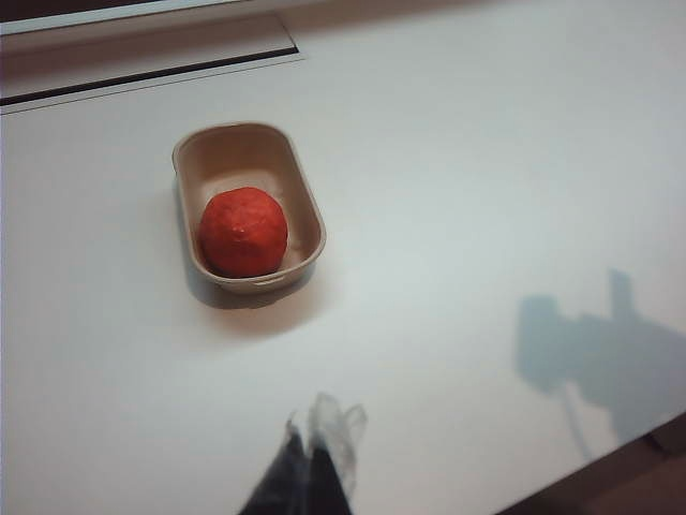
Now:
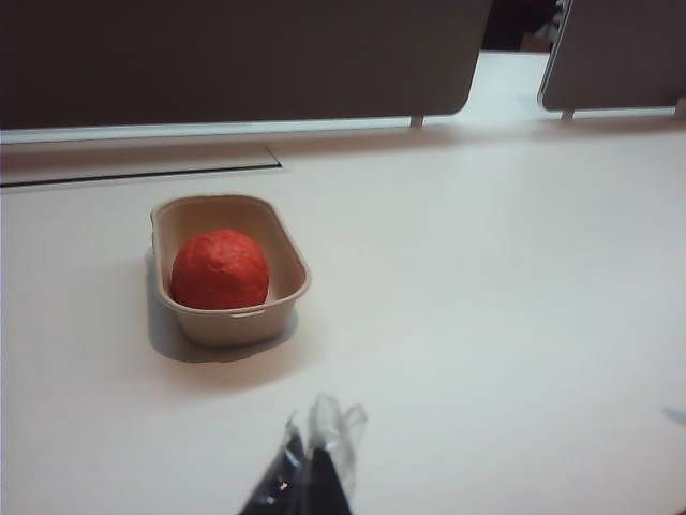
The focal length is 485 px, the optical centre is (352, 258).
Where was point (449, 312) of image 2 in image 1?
[457, 249]
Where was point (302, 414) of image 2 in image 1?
[319, 361]
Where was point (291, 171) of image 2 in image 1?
[307, 56]
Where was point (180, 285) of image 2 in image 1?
[208, 248]
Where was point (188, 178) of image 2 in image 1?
[203, 77]
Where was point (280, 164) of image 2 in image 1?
[296, 48]
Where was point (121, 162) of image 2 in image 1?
[133, 56]
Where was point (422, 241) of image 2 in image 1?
[442, 158]
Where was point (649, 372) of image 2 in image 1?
[634, 315]
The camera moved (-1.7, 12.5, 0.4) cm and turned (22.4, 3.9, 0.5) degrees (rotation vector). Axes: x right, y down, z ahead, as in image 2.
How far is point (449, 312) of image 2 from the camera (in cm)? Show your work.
Same point in image 1: (457, 249)
Lens distortion: small
Without the rotation = (457, 249) rotated by (-22.4, -3.9, -0.5) degrees = (430, 445)
Parallax in y = 445 - 312 = 133 px
Pixels from centre = 445 - 258 = 187 px
Depth = (focal length × move down - pixels from centre × move ahead) / parallax = (485 × 12.5 - 187 × 0.4) / 133 = (6062.5 - 74.8) / 133 = 5987.7 / 133 = 45.0 cm
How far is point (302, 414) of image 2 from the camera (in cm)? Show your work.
Same point in image 1: (319, 361)
Lens distortion: small
Without the rotation = (319, 361) rotated by (-22.4, -3.9, -0.5) degrees = (278, 592)
Parallax in y = 592 - 414 = 178 px
Pixels from centre = 592 - 258 = 334 px
Depth = (focal length × move down - pixels from centre × move ahead) / parallax = (485 × 12.5 - 334 × 0.4) / 178 = (6062.5 - 133.6) / 178 = 5928.9 / 178 = 33.3 cm
